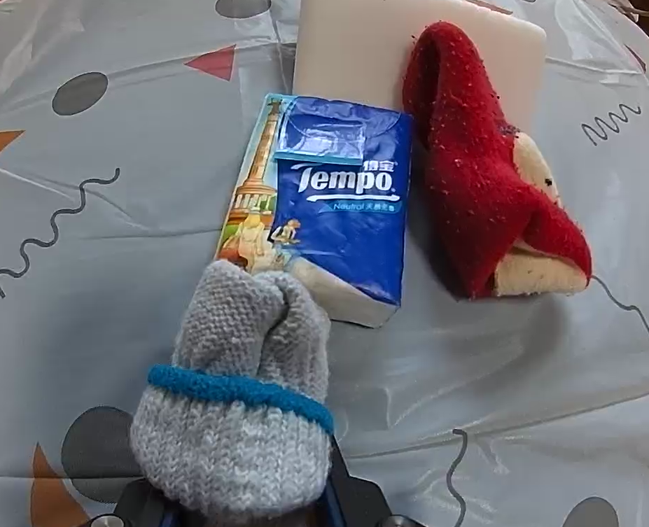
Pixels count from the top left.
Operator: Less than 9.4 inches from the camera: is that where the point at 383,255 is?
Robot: yep
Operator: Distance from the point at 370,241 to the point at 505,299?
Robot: About 2.3 inches apart.
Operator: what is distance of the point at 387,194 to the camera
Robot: That's 5.1 inches.
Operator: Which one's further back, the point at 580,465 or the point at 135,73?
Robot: The point at 135,73, it's more distant.
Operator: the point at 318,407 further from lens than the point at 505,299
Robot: nope
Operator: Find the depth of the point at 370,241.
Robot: I'd say 4.8 inches.
